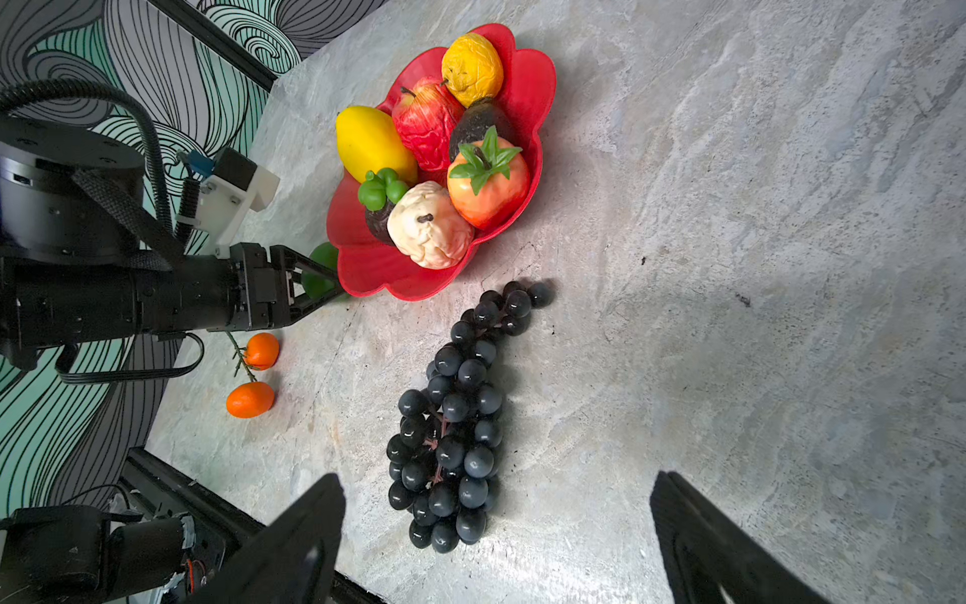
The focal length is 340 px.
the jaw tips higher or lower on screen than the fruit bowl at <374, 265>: lower
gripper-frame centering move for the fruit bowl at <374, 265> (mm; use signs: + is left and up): (+115, -34)
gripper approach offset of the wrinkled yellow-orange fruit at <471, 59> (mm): 275
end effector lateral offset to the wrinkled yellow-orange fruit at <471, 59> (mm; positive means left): +18
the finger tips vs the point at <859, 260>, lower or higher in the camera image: lower
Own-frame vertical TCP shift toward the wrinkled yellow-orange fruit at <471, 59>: up
